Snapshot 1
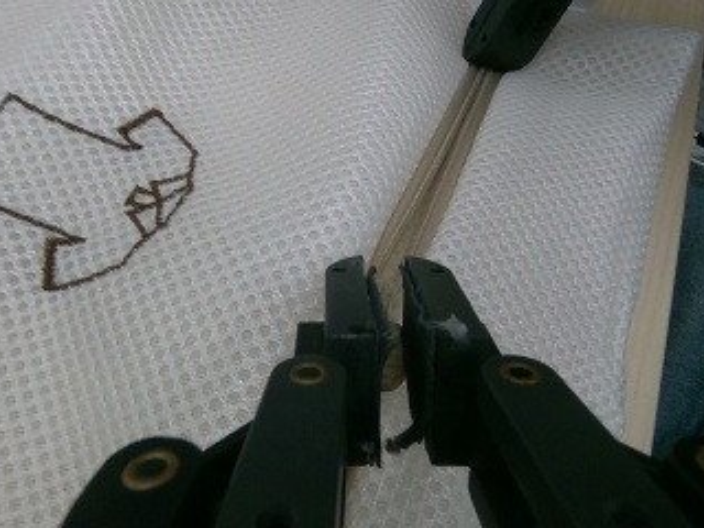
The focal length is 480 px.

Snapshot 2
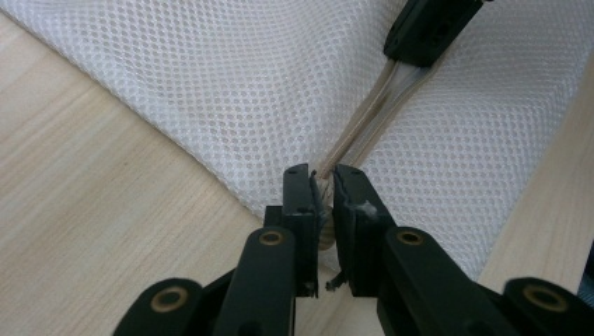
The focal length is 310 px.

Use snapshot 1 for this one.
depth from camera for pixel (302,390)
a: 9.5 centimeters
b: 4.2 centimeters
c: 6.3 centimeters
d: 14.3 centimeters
c
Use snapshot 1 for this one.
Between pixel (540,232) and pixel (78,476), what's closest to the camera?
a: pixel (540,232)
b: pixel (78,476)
b
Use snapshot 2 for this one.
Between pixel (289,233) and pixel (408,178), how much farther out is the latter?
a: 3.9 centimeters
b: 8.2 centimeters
a
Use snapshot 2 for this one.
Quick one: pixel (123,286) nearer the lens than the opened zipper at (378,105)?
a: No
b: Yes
b
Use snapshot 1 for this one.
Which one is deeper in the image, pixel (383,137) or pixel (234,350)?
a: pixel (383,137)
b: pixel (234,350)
a
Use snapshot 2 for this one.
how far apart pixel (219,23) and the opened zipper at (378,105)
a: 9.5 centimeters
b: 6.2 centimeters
a
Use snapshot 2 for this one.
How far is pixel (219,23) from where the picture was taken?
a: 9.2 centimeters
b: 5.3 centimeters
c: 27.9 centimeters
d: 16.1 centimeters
d
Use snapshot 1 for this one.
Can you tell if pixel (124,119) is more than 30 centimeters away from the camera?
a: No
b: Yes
a
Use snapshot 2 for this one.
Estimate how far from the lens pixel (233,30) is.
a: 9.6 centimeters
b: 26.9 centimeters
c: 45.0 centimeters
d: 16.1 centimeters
d
